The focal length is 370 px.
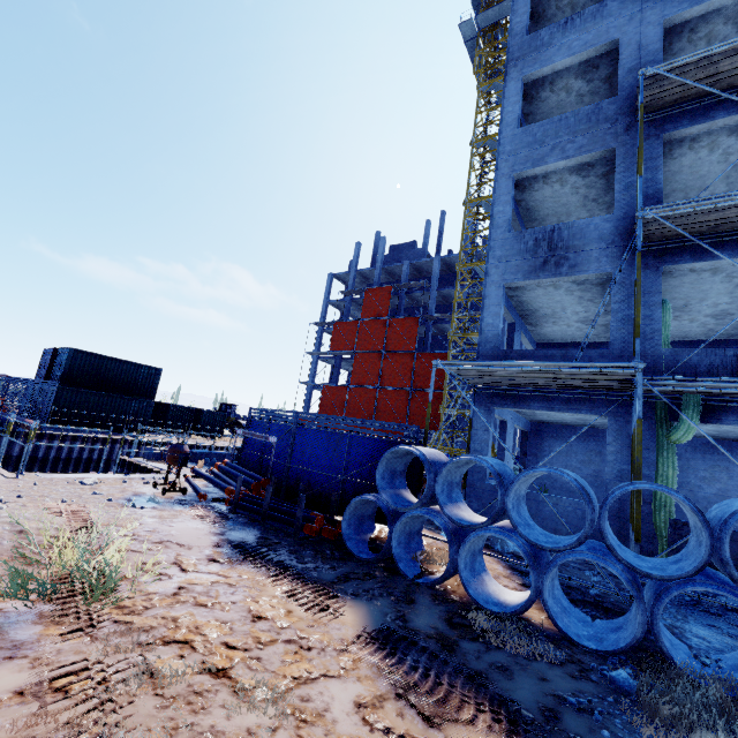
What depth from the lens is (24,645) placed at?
11.5 feet

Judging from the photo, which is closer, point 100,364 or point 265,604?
point 265,604

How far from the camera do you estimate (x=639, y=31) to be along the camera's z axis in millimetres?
11344

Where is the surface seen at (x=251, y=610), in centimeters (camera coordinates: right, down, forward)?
(-146, 302, 462)

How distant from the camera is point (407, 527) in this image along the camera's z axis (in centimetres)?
703

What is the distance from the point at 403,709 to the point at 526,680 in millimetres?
1530

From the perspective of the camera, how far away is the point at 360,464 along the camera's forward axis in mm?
9336

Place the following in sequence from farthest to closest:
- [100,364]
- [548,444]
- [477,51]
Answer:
1. [477,51]
2. [100,364]
3. [548,444]

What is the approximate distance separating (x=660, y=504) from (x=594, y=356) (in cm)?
378

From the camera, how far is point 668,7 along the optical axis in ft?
36.2

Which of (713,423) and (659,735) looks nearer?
(659,735)

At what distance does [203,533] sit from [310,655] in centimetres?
426

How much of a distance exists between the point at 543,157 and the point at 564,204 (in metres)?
2.97

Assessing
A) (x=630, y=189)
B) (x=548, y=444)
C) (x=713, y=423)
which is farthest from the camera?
(x=548, y=444)

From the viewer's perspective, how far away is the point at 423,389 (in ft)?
121

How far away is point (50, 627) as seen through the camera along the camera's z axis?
12.5ft

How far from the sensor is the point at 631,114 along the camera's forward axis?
10891mm

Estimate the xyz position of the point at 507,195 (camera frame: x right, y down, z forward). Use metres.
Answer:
(4.70, -5.86, 12.47)

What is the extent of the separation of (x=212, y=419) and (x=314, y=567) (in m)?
29.9

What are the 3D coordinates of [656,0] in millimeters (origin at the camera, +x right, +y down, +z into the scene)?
(8790, -11256, 11273)

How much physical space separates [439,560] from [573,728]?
3.84 m

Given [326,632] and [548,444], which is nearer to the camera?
[326,632]

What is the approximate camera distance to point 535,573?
5.38 meters
